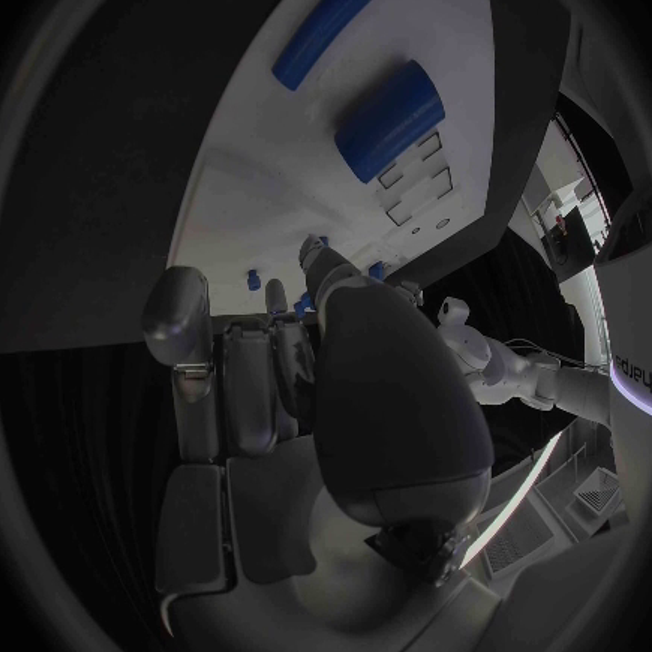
which is deeper the surface at column 254, row 195 or the surface at column 246, row 309
[A] the surface at column 246, row 309
[B] the surface at column 254, row 195
[A]
What distance separates the surface at column 246, row 309 from the surface at column 249, row 309?
0.006 m
Relative to the camera, is the surface at column 249, row 309 nearer than the surface at column 281, row 137?
[A] Yes
[B] No
[B]
How far does the camera sit from the surface at column 197, row 161?
[A] 0.051 m
[B] 0.154 m
[C] 0.089 m
[D] 0.266 m
[C]
need distance the surface at column 487, row 173 to the surface at column 254, row 195
[A] 0.415 m
[B] 0.267 m
[B]
What's the range from the camera to the surface at column 487, row 173?
[A] 0.322 m
[B] 0.172 m
[B]
